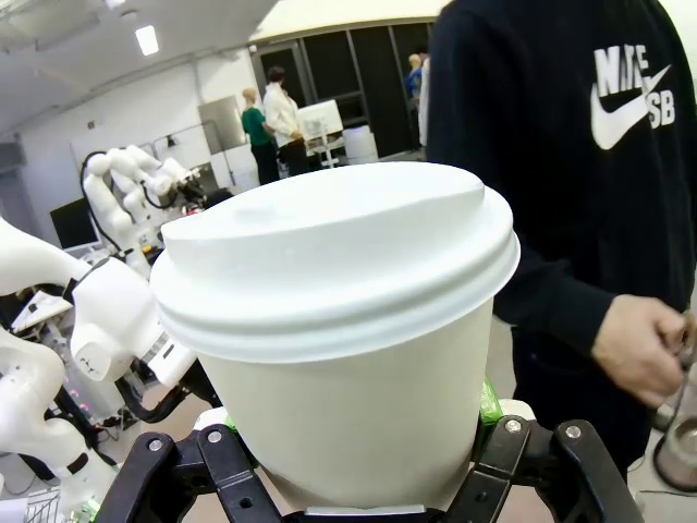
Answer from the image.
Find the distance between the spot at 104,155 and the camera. Approximately 1.73m
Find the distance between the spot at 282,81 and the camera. Approximately 3.98m
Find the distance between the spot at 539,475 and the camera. Approximately 0.09m
